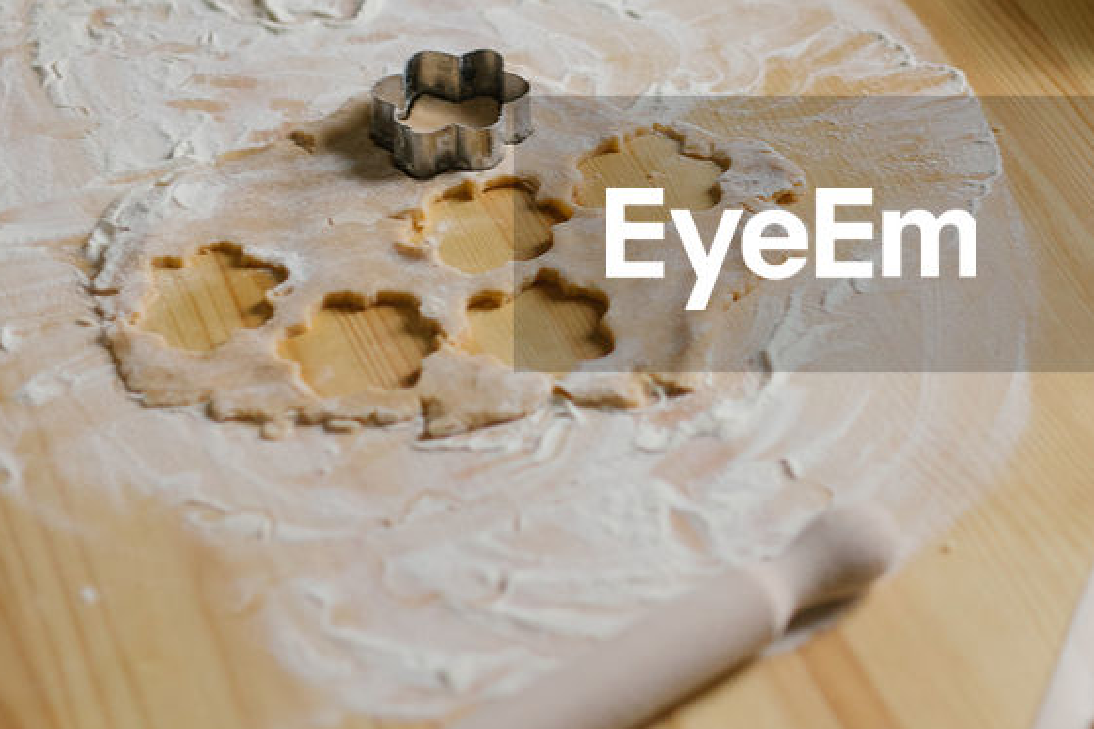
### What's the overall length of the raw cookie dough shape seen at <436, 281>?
0.29 meters.

